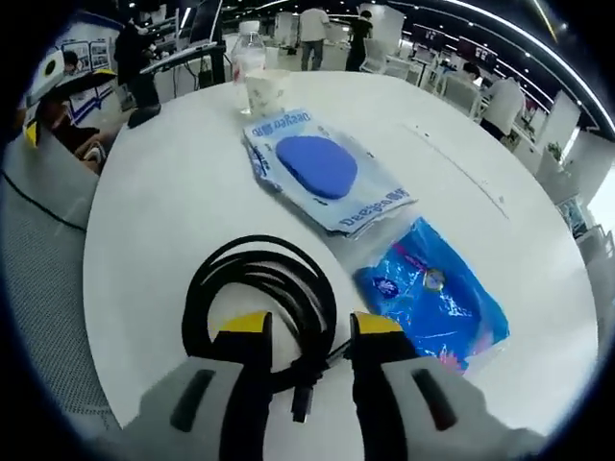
Q1. I'm trying to tell which is farther from the camera, the surface at 169,228 or the surface at 287,340.
A1. The surface at 169,228

Q2. Pick the farther one: the surface at 226,135 or the surface at 284,297.
A2. The surface at 226,135

Q3. Camera-to-surface at 383,172 range?
A3. 216 millimeters

Q4. Which is the more faraway one, the surface at 333,372 or the surface at 305,100?
A4. The surface at 305,100

